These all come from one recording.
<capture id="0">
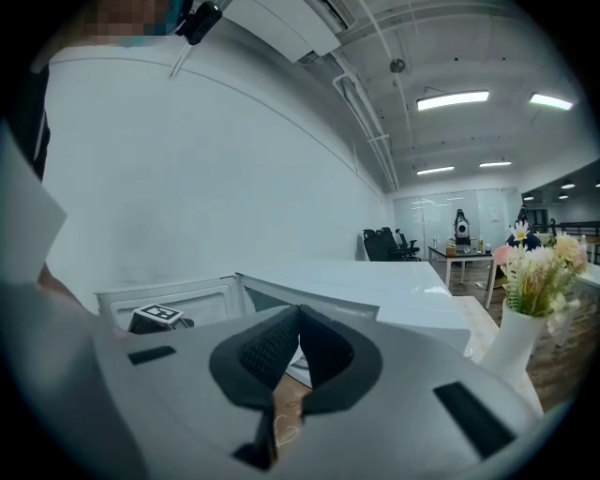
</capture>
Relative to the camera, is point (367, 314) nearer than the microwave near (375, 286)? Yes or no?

yes

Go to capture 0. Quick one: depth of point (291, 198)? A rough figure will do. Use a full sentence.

Looking through the camera, point (291, 198) is about 101 cm away.

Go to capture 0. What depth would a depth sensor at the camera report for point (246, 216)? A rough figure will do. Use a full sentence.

From where the picture was taken, point (246, 216) is about 74 cm away.

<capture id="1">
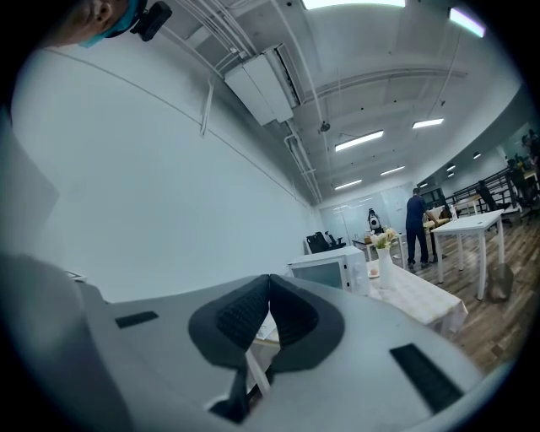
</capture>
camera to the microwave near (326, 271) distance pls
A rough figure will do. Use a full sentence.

From the lens, the microwave near (326, 271) is about 65 cm away.

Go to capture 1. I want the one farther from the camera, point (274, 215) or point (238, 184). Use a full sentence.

Of point (274, 215) and point (238, 184), the camera is farther from point (274, 215).

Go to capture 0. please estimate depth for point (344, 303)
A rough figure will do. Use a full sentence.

The distance from the camera to point (344, 303) is 17 cm.

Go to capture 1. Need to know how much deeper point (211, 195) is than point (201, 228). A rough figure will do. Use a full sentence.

From the viewpoint, point (211, 195) is farther than point (201, 228) by approximately 13 cm.

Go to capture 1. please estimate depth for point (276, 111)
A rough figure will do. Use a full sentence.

The camera is separated from point (276, 111) by 148 cm.

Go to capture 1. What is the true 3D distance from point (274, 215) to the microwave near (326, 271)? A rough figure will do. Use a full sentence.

A string stretched from point (274, 215) to the microwave near (326, 271) would measure 108 cm.

